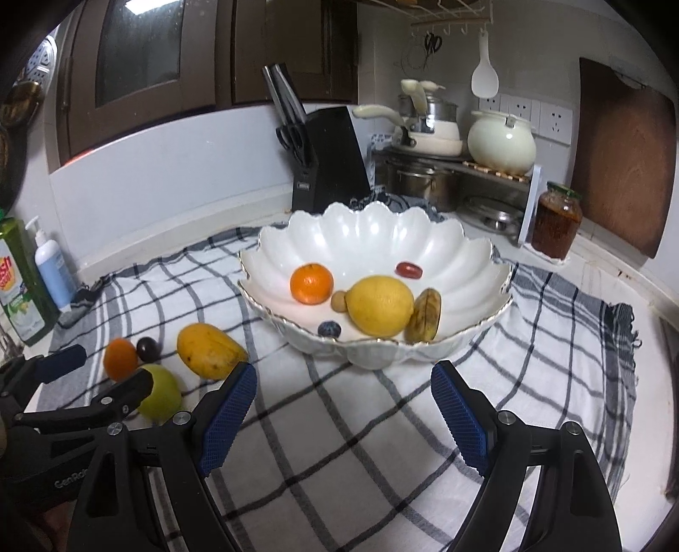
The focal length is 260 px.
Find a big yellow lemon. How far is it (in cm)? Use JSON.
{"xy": [380, 306], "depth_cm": 21.9}
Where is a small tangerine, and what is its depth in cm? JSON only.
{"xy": [311, 283], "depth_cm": 27.1}
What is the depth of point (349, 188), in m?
0.52
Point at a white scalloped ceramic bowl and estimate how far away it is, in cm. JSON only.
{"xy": [475, 255], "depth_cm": 29.4}
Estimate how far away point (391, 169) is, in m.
0.57
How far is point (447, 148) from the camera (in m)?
0.49
